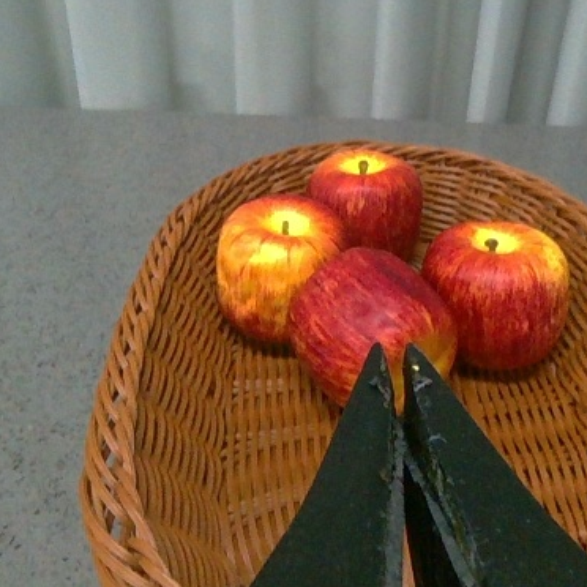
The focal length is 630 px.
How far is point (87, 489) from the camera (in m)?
0.197
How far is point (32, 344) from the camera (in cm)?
34.5
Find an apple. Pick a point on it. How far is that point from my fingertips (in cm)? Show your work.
Where the fingertips would meet: pixel (380, 353), depth: about 10.2 cm
Apple: pixel (499, 273), depth: about 28.2 cm
Forward = object depth - fingertip depth = 28.2 - 10.2 = 18.0 cm
Right of the fingertips: about 6.9 cm
Down from the fingertips: about 0.2 cm
Total distance = sqrt(forward^2 + right^2 + down^2) = sqrt(18.0^2 + 6.9^2 + 0.2^2) = 19.3 cm
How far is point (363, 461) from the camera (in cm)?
7.1
